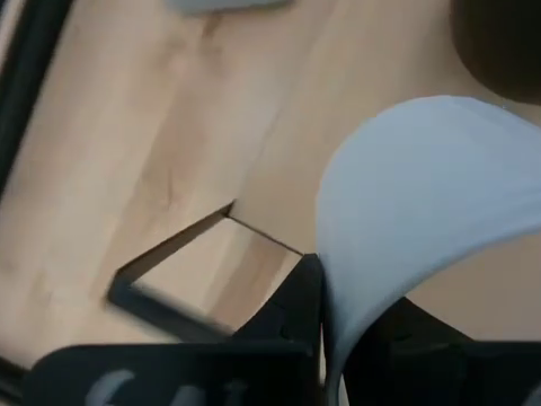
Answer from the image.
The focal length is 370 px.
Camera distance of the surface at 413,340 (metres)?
0.057 metres, roughly.
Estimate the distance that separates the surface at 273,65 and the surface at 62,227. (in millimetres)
Estimated: 220 millimetres.
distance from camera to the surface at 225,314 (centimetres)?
Maybe 31.0 centimetres.
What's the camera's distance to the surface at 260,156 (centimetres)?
Close to 22.4 centimetres.
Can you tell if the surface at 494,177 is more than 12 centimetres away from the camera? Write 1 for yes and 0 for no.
0
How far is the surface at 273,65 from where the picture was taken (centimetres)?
Its depth is about 27.8 centimetres.
